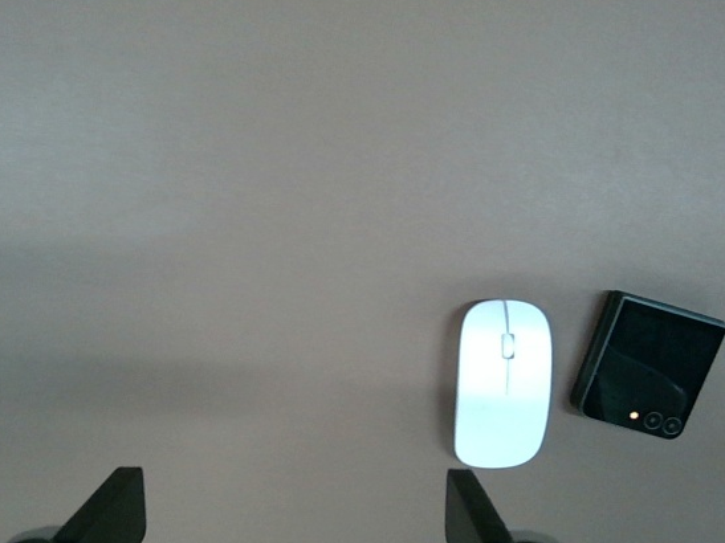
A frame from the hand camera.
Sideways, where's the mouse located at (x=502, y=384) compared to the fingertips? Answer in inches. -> Looks like 4.6 in right.
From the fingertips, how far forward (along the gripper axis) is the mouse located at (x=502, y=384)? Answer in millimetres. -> Approximately 152 mm.
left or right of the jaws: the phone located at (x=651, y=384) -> The answer is right.
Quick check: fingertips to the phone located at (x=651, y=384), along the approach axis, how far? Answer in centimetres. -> 16.4 cm.
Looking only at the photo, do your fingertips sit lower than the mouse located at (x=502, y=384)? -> Yes.
